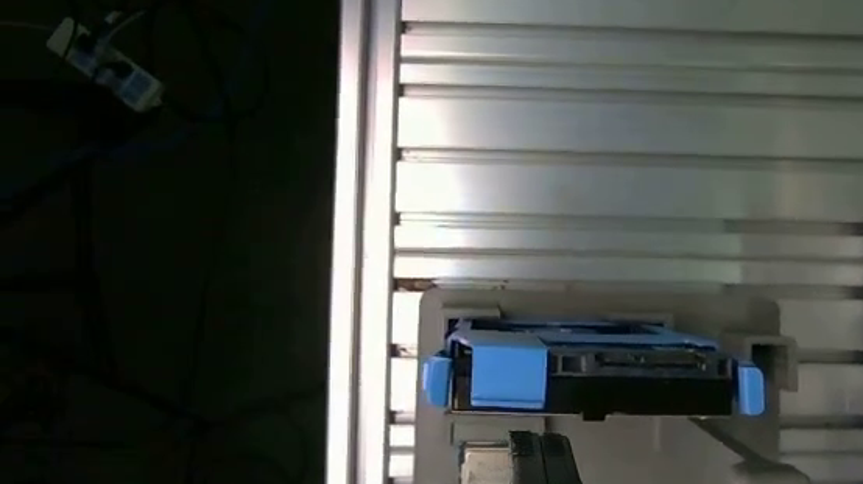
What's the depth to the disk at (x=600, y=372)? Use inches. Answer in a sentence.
In this image, the depth of the disk at (x=600, y=372) is roughly 8.6 inches.

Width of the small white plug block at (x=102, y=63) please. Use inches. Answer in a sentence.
For the small white plug block at (x=102, y=63), the width is 2.8 inches.

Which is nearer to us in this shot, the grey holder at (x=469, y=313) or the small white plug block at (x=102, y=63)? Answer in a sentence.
Of the grey holder at (x=469, y=313) and the small white plug block at (x=102, y=63), nearest the camera position is the grey holder.

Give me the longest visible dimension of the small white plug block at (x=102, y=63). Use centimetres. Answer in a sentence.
The estimate for the length of the small white plug block at (x=102, y=63) is 24.3 centimetres.

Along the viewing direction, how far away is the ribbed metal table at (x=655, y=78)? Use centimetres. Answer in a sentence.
Seen from the camera, the ribbed metal table at (x=655, y=78) lies at a depth of 38.4 centimetres.

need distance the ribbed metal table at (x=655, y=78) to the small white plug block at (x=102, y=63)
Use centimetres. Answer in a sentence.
The ribbed metal table at (x=655, y=78) and the small white plug block at (x=102, y=63) sit about 119.5 centimetres from each other.

